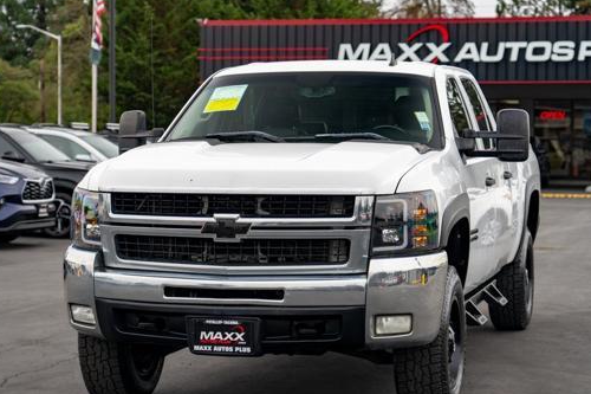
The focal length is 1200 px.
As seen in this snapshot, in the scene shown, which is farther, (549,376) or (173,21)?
(173,21)

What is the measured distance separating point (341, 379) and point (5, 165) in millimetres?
10809

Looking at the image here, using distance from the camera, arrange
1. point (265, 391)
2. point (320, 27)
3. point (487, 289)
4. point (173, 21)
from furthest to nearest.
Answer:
point (173, 21)
point (320, 27)
point (487, 289)
point (265, 391)

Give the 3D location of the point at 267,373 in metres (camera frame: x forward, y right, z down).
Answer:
(7.89, -0.18, 1.16)

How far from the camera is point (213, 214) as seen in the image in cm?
609

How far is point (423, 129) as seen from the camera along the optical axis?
7240mm

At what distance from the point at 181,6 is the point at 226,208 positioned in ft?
168

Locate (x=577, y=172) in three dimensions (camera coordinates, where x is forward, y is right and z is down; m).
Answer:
(44.72, 10.51, -0.93)

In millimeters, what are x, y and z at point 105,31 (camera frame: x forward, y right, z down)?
(58084, -9212, -8035)

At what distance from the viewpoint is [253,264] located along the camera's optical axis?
603cm

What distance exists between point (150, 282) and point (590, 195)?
30139mm

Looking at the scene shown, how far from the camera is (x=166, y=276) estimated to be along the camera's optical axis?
6.12m

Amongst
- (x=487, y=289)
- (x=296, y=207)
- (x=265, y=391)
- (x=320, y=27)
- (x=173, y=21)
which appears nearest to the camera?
(x=296, y=207)

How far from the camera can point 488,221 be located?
7.93 meters

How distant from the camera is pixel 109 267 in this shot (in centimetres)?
633

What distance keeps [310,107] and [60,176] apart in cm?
1208

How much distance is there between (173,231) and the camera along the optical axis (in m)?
6.15

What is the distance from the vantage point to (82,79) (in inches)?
2673

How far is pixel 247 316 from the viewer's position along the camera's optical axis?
19.6 feet

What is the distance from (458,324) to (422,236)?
93 centimetres

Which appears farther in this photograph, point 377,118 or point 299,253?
point 377,118

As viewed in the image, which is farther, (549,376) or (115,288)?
(549,376)

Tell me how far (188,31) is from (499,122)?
49947mm
